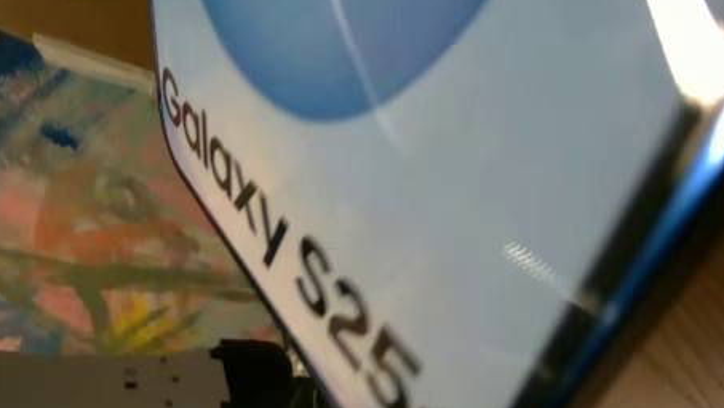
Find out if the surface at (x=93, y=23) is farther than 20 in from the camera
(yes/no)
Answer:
yes
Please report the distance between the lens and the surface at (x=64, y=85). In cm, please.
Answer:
approximately 75.9 cm
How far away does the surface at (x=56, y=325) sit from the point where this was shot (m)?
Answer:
approximately 1.100 m
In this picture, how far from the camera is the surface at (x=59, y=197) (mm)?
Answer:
approximately 883 mm
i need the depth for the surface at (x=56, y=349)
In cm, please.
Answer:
approximately 115.2 cm
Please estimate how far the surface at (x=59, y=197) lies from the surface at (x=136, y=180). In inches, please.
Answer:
approximately 5.4 in
